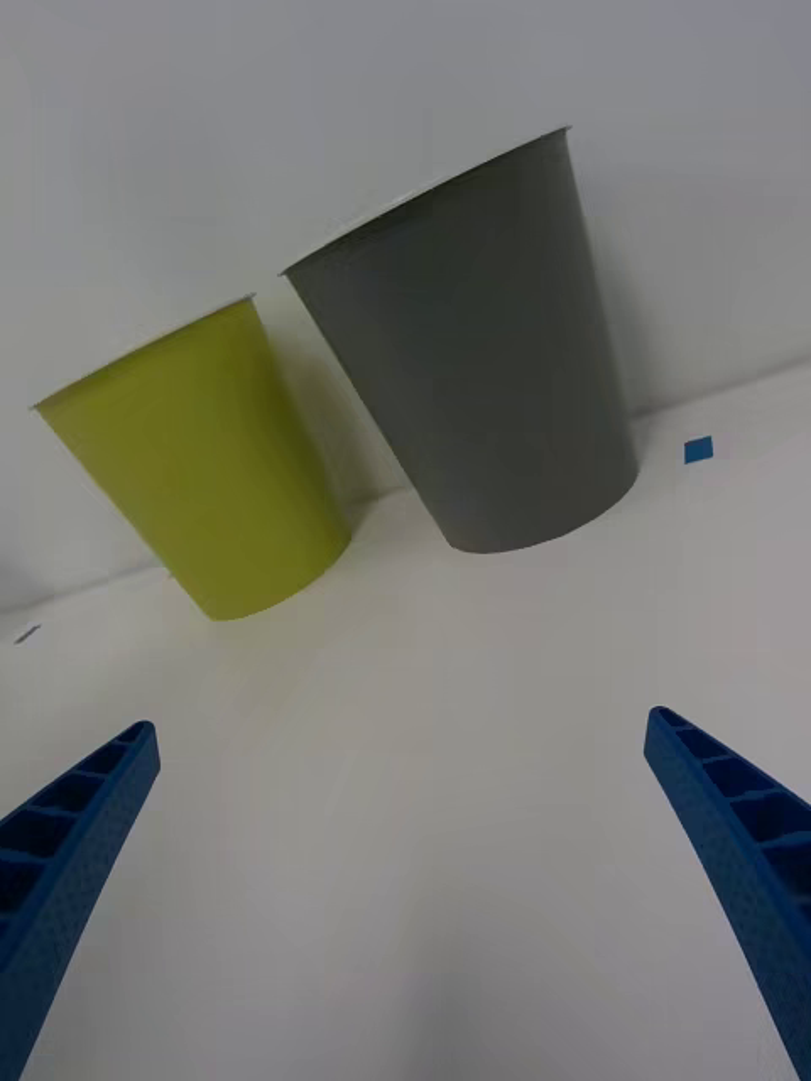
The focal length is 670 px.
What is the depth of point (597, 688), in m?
0.310
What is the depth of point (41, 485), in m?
0.837
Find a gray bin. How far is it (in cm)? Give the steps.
Pixel: (482, 335)
Edge pixels: (421, 194), (586, 523)
Size in pixels = √((586 − 421)² + (523 − 194)²) = 368 px
Real size ≈ 23.1 cm
Depth = focal length × real size / size in pixels = 670 × 23.1 / 368 = 42.1 cm
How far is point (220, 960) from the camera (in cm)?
26.8
